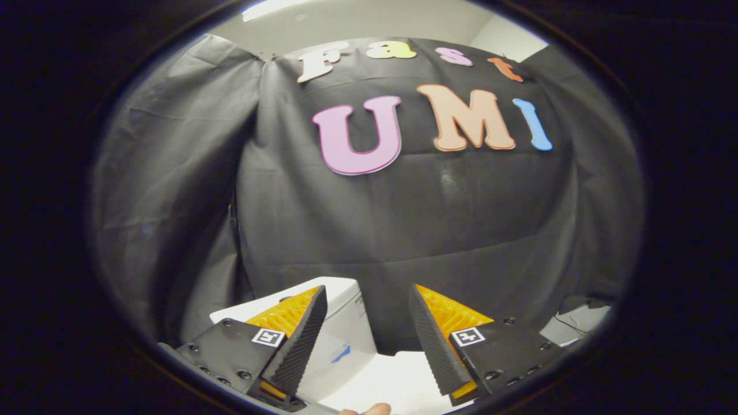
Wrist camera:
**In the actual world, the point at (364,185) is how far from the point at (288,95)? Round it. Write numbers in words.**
Fifty-seven centimetres

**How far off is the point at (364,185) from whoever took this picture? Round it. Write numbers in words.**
Fifty-six centimetres

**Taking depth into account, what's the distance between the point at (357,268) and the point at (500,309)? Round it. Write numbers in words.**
Sixty centimetres

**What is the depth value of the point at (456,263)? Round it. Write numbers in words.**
Fifty-four centimetres

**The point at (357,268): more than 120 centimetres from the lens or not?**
No

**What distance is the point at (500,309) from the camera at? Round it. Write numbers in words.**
Fifty-two centimetres

